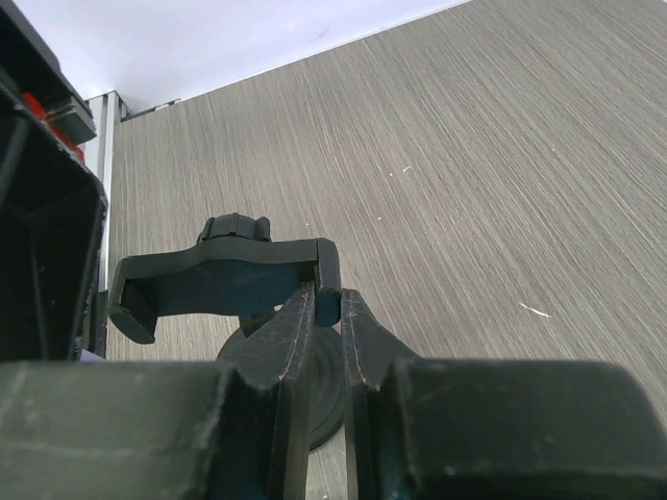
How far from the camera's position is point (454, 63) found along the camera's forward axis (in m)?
0.492

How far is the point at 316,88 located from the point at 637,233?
38.1 cm

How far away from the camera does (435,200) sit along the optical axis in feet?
1.305

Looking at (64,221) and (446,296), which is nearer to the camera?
(64,221)

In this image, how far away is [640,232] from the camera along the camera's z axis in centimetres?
34.2

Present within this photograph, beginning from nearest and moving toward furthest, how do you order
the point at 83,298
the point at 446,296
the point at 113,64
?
the point at 83,298
the point at 446,296
the point at 113,64

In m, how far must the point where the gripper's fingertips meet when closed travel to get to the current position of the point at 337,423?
0.196

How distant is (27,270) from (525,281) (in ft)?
1.118

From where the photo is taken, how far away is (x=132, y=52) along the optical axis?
1.833 ft

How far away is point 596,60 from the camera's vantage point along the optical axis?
452 mm

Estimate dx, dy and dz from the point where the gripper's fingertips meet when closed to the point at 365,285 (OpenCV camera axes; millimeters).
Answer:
(30, 15, 216)

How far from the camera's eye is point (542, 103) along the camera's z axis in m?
0.434

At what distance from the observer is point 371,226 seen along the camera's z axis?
0.396 meters

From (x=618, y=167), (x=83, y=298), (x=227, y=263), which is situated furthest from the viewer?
(x=618, y=167)

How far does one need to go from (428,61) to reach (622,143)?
9.26 inches

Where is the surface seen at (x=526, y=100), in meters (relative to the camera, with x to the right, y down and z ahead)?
(0.209, -0.162, 0.441)

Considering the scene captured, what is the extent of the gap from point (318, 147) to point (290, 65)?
166 mm

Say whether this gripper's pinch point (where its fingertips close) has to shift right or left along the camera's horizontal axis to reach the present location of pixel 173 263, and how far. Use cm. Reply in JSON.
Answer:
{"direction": "left", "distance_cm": 5.6}

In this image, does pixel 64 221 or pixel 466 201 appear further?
pixel 466 201

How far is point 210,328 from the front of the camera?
373 millimetres

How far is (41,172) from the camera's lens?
87mm

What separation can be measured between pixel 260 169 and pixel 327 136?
86 mm

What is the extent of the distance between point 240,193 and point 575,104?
37.0 centimetres

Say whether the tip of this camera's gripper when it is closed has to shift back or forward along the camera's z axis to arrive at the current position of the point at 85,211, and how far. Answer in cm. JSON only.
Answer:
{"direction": "back", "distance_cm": 5.5}

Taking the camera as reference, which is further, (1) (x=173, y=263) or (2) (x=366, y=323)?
(1) (x=173, y=263)

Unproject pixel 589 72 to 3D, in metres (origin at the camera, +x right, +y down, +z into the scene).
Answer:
(0.281, -0.195, 0.445)

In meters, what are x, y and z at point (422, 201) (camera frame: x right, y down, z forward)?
(0.086, -0.047, 0.400)
